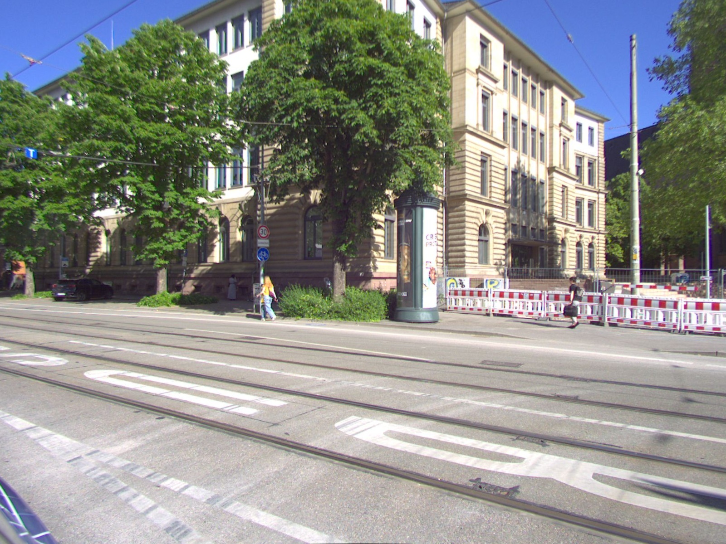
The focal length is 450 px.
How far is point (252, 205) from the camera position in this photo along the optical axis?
28.5 metres

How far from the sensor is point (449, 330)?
46.0 feet

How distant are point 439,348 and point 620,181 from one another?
242 ft

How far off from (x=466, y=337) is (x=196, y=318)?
11740 mm

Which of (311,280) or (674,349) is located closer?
(674,349)

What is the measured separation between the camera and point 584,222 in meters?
49.0

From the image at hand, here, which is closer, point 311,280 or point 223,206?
point 311,280

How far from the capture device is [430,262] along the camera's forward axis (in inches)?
627

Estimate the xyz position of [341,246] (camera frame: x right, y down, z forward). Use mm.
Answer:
(-798, -934, 17220)

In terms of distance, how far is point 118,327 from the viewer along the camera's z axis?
46.9 feet

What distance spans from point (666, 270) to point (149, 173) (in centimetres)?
6963

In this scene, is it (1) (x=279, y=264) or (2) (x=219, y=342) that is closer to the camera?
(2) (x=219, y=342)

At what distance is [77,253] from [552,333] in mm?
41311

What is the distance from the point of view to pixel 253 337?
11963 mm

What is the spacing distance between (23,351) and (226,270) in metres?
20.4

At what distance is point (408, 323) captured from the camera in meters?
15.9

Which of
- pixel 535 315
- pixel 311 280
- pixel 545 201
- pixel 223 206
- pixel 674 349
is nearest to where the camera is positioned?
pixel 674 349

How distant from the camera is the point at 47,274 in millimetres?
43356

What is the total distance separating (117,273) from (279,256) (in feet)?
58.9

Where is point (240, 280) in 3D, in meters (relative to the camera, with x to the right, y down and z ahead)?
(-7.79, 0.53, 28.78)

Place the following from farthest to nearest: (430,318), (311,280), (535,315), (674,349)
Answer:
(311,280), (535,315), (430,318), (674,349)

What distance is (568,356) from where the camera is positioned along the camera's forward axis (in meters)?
9.13

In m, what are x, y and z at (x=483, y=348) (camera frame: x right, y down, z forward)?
(2.77, 1.70, 10.37)
